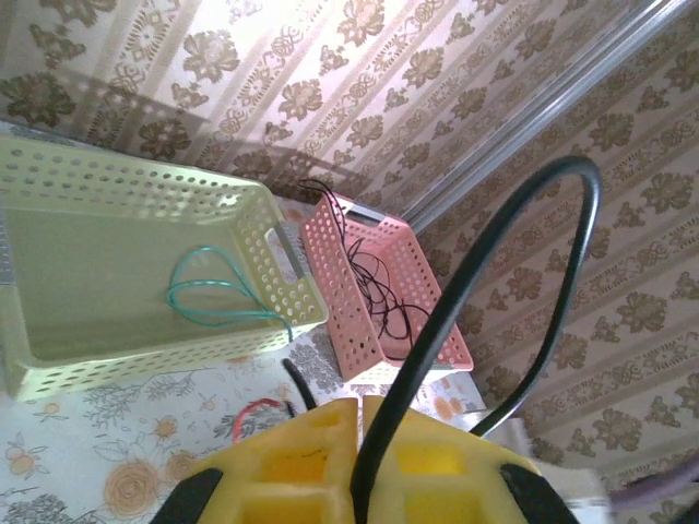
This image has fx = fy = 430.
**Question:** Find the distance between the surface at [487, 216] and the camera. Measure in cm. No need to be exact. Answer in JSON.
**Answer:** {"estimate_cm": 87}

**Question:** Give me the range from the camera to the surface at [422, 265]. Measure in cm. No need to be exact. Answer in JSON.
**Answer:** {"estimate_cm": 74}

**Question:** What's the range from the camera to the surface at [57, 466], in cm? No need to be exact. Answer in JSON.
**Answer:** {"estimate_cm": 31}

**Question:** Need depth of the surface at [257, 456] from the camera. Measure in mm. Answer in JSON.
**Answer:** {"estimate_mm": 67}

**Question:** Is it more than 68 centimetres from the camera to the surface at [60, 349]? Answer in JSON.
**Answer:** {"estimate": false}

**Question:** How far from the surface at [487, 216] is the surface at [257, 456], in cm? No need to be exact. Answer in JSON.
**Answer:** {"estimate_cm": 87}

